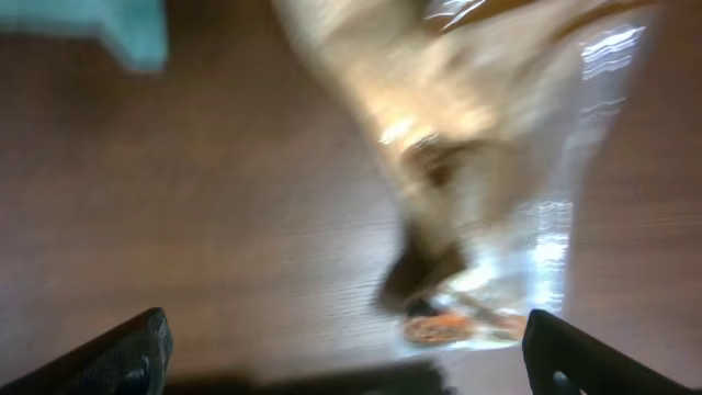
<question>Is the fingertip distance to the wrapper at (x=480, y=93) shorter than 7 cm? Return a boolean.</question>
<answer>False</answer>
